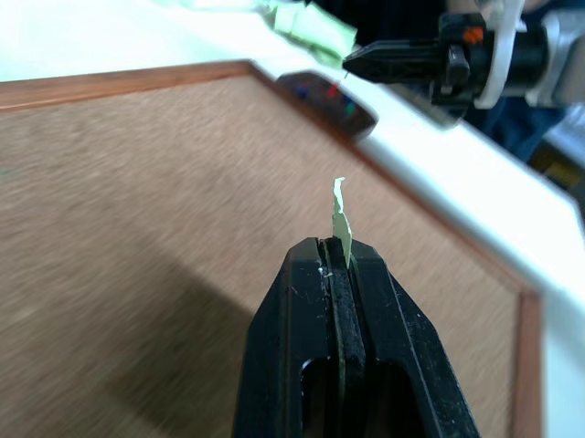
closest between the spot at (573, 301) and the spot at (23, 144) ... the spot at (23, 144)
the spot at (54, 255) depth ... 127 mm
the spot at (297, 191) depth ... 219 mm
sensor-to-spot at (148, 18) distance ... 328 mm
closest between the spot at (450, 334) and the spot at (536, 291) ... the spot at (450, 334)
